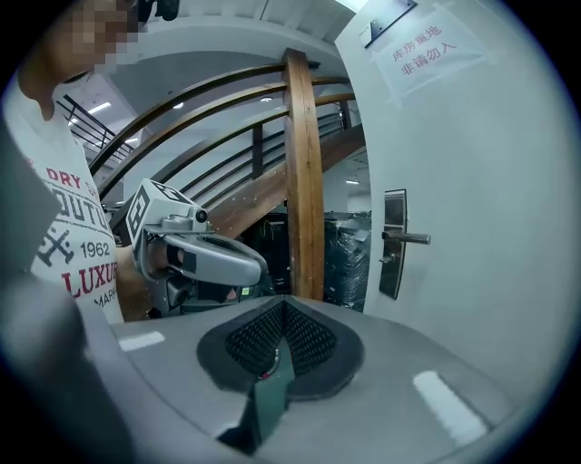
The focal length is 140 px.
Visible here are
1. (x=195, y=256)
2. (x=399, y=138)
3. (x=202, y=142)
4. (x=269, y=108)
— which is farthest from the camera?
(x=269, y=108)

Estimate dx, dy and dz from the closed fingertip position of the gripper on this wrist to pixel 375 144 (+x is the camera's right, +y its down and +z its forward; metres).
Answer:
(0.308, -0.357, 0.285)

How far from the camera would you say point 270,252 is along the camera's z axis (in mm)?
1322

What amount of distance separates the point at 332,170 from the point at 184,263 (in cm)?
285.8

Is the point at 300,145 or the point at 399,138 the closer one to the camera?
the point at 399,138

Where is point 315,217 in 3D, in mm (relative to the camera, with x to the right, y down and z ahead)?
(139, -74, 741)

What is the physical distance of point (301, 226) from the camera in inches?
28.10

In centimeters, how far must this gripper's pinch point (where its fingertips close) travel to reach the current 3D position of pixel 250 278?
2.9

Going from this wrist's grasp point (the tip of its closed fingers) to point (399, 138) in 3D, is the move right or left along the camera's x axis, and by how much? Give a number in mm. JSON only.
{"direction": "right", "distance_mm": 342}

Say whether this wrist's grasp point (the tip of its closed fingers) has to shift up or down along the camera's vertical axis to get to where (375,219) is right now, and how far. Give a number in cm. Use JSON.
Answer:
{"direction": "up", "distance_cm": 9.1}

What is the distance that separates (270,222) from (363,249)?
2.840ft

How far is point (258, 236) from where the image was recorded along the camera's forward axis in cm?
127.6

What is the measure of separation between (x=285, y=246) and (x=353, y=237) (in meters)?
0.642

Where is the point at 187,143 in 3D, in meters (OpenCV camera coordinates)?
(-1.587, -1.347, 1.619)

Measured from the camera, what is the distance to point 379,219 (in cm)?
42.6

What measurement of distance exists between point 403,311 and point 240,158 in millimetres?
2492

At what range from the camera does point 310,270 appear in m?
0.753

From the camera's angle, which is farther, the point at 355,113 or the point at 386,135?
the point at 355,113

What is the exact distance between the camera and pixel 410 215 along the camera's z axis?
0.319 m

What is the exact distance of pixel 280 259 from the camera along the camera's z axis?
135.6cm

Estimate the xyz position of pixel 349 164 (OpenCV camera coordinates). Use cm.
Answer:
(130.9, -146.9, 274.2)

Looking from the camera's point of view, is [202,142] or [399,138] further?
[202,142]

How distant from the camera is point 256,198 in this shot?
31.00 inches

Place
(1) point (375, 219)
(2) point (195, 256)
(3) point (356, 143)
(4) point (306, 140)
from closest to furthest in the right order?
(2) point (195, 256)
(1) point (375, 219)
(4) point (306, 140)
(3) point (356, 143)

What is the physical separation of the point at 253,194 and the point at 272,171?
19.0cm

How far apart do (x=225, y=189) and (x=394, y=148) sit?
2.137 metres

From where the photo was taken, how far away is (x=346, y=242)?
108.9cm
